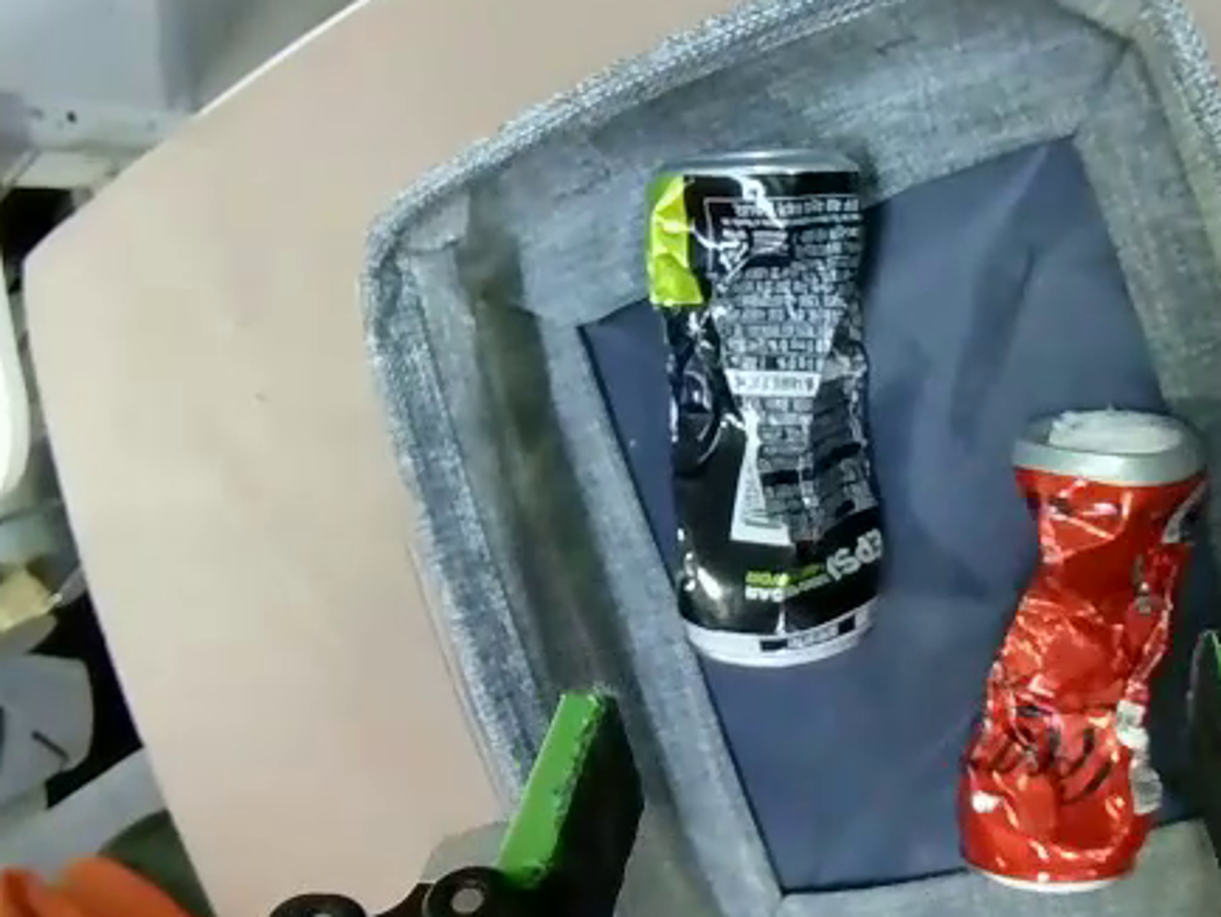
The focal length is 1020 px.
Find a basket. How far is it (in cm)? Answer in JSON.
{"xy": [429, 381], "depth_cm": 27.5}
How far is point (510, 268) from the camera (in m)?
0.305
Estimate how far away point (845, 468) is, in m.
0.272
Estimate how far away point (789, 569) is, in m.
0.255
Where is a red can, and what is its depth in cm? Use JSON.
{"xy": [1078, 648], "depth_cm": 24.4}
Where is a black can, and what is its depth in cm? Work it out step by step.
Pixel: (766, 409)
Edges: (754, 154), (776, 666)
Apparent size = sqrt((776 - 754)^2 + (666 - 154)^2) = 512 px
Real size ≈ 13.1 cm
Distance from the camera = focal length * real size / apparent size = 1020 * 13.1 / 512 = 26.1 cm
